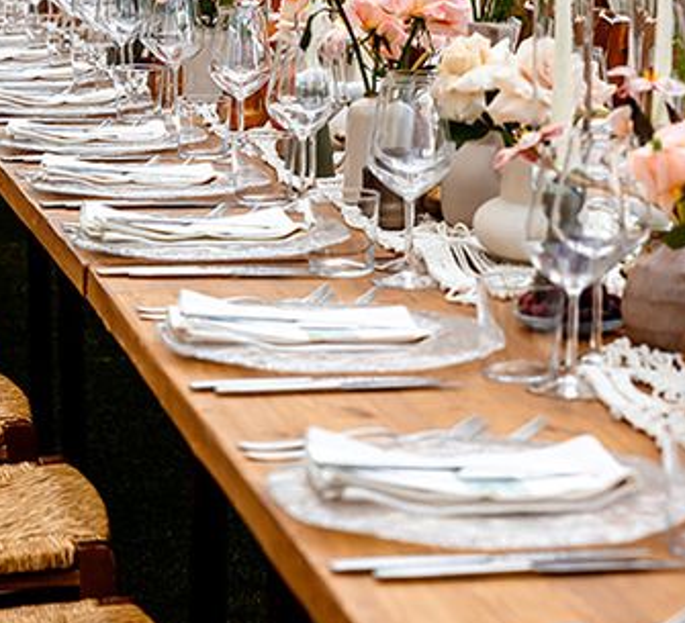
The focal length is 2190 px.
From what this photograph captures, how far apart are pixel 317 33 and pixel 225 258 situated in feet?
2.82

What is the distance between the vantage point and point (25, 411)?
350 cm

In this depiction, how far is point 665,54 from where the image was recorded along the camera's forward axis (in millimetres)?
2813

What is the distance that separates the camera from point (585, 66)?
2482 millimetres

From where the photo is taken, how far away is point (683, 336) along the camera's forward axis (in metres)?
2.37

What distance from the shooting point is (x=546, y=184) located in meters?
2.21

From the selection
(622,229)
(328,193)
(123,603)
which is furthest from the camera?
(328,193)

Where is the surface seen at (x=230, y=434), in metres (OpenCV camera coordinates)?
(-0.11, 0.12, 2.07)

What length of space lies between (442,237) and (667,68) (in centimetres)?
44

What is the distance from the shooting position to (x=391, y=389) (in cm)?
226

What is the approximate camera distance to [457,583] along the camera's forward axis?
66.1 inches

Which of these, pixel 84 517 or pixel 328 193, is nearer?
pixel 84 517

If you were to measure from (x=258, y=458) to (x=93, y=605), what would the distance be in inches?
29.1

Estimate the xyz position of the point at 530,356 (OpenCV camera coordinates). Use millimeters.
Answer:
(207, 49, 2427)

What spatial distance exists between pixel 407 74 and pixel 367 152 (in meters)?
0.42

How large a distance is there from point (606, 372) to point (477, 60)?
30.1 inches

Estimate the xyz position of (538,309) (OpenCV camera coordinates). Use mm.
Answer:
(228, -3, 2557)

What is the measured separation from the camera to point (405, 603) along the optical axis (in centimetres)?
164

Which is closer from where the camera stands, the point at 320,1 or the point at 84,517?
the point at 84,517

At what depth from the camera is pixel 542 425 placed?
6.97ft

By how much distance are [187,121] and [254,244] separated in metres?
1.22

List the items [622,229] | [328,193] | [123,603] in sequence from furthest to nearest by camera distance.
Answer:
[328,193]
[123,603]
[622,229]

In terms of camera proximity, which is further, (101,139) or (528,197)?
(101,139)
